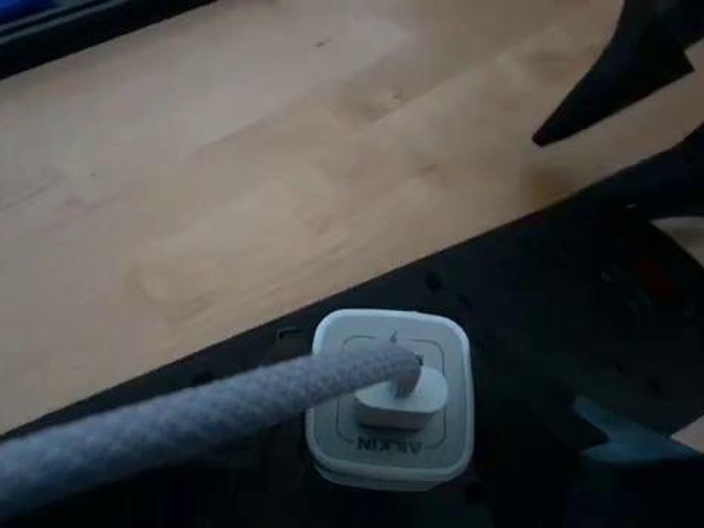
Out of the spot at (651, 395) and the white cube adapter located at (433, 439), closest to the camera is the white cube adapter located at (433, 439).
Comparing how far the spot at (701, 250) and the spot at (316, 390) are from the camera, the farther is the spot at (701, 250).
The photo places the spot at (506, 192) at a depth of 257 millimetres.
Looking through the camera, the spot at (297, 198) is about 245 millimetres away.
From the look of it, the spot at (512, 379) is 80 millimetres from the camera.
The range from the camera to the spot at (189, 123) is 273 millimetres.
